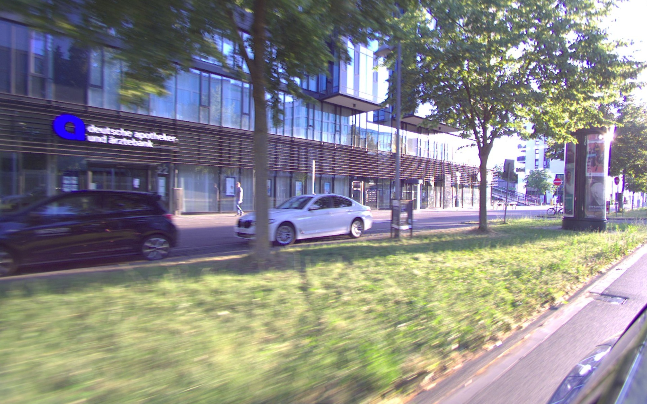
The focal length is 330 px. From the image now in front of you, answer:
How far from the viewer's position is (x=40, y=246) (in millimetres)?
5778

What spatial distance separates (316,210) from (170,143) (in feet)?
38.9

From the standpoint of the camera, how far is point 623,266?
735 centimetres

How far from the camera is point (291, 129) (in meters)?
23.3

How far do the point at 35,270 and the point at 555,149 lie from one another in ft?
114

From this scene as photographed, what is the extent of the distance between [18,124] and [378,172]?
23415 millimetres

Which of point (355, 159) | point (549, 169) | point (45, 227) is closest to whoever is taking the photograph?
point (45, 227)

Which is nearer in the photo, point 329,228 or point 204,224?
point 329,228

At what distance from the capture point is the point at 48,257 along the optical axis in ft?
19.0

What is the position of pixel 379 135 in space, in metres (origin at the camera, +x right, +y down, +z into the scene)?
(5.22, -5.20, 28.97)

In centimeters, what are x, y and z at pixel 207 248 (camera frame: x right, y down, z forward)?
(-289, 127, 865)

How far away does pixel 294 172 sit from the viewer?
78.2 feet

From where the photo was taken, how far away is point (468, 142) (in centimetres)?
1332

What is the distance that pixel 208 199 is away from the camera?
19.7 meters

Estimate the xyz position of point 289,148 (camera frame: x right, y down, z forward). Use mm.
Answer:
(-2077, -3312, 23362)

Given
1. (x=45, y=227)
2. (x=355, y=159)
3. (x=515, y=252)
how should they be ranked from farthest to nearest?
(x=355, y=159), (x=515, y=252), (x=45, y=227)

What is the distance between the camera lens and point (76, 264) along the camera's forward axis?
21.8ft

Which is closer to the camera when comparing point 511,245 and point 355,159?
point 511,245

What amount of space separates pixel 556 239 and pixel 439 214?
13.5 meters

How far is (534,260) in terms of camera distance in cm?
677

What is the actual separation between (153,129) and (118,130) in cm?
258

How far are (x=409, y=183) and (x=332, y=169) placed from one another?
9.96 m

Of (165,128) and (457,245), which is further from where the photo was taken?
(165,128)
